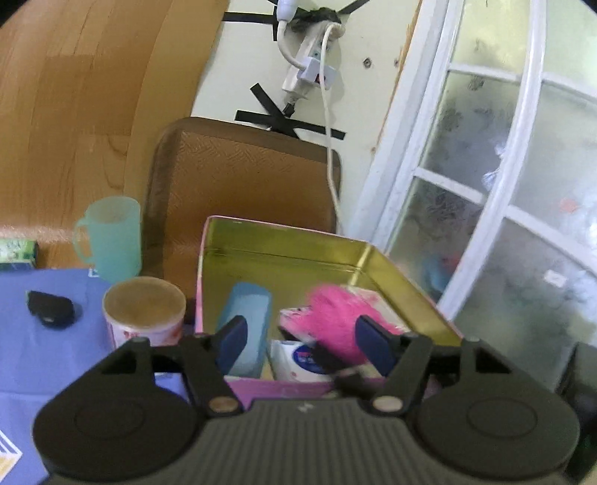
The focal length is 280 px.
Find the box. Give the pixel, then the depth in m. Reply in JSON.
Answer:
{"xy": [283, 246], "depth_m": 0.472}

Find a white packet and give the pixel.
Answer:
[298,362]

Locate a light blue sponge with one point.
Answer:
(246, 317)

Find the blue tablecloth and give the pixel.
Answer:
[44,358]

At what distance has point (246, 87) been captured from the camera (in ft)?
1.248

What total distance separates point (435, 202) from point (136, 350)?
1.907 ft

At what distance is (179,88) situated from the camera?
321 millimetres

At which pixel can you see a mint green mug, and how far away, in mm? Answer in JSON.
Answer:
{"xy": [110, 238], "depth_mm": 283}

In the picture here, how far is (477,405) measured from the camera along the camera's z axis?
0.167 ft

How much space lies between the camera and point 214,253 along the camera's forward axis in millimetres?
430

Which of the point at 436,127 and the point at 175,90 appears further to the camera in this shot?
the point at 436,127

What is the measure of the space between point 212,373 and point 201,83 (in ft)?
1.372

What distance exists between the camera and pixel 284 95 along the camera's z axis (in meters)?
0.418

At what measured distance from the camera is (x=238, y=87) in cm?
37.3

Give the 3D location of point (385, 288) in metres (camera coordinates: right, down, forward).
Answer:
(0.137, 0.056, 0.461)

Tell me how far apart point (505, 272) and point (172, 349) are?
1.615 feet

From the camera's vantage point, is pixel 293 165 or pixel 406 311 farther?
pixel 293 165

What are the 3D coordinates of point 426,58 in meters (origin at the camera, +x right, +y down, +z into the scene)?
(0.279, -0.456, 0.477)

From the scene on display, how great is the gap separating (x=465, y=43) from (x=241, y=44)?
0.500m

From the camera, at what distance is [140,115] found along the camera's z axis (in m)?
0.310

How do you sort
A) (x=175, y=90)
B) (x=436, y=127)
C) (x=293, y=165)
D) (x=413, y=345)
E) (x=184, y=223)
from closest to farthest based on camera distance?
(x=413, y=345)
(x=175, y=90)
(x=184, y=223)
(x=293, y=165)
(x=436, y=127)

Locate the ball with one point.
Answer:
[335,317]

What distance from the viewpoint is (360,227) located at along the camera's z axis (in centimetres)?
64.2
